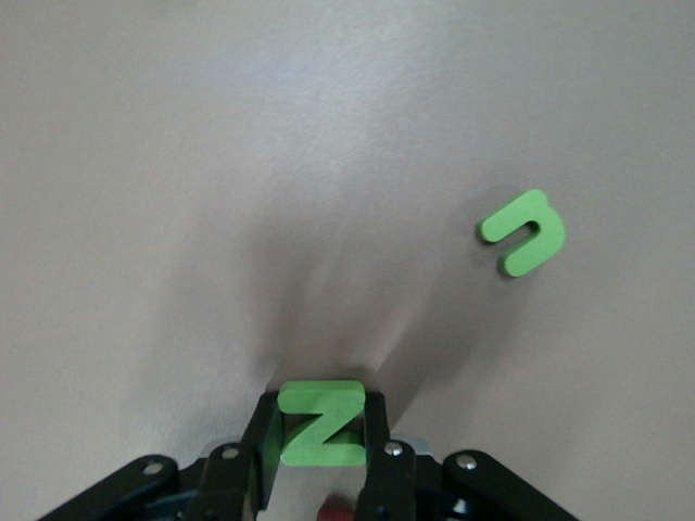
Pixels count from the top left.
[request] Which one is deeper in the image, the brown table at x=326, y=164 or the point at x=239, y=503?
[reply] brown table at x=326, y=164
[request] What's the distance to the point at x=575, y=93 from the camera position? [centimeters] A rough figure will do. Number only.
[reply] 14
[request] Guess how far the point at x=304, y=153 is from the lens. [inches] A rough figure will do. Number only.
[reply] 6
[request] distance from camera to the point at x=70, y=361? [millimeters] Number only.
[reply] 154
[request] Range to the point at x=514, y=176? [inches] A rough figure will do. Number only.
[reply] 6
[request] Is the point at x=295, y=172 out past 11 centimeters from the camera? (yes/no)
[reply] Yes
